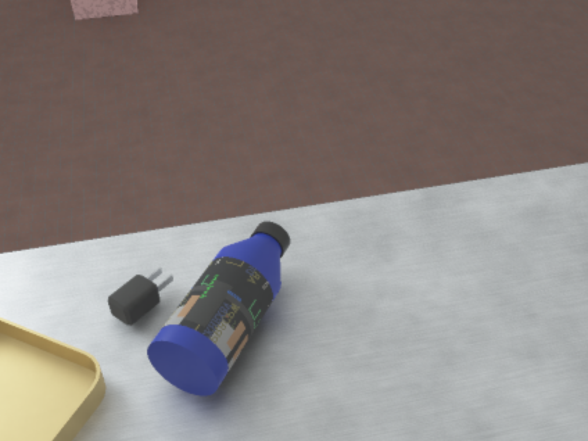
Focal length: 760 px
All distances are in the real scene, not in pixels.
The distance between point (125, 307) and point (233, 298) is 0.091 m.
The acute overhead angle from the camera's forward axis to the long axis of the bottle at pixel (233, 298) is 26 degrees.
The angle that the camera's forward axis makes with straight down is 47 degrees.
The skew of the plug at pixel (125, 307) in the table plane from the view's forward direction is 40 degrees.
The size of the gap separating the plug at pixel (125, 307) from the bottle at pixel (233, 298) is 0.034 m.
